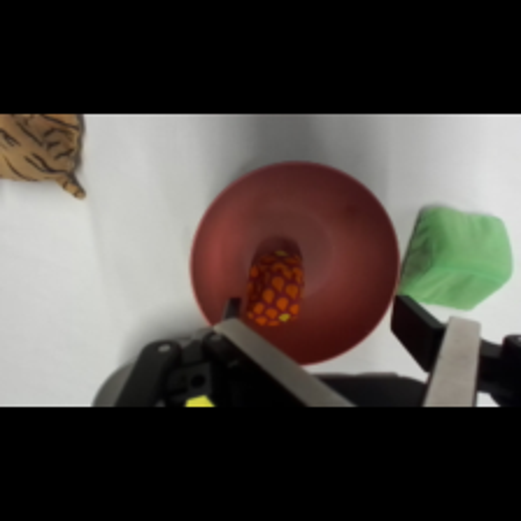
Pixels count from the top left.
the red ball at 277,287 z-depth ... 25.0 cm
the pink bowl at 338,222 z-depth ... 26.8 cm
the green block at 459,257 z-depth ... 24.1 cm
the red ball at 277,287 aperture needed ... 4.9 cm
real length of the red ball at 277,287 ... 7.2 cm
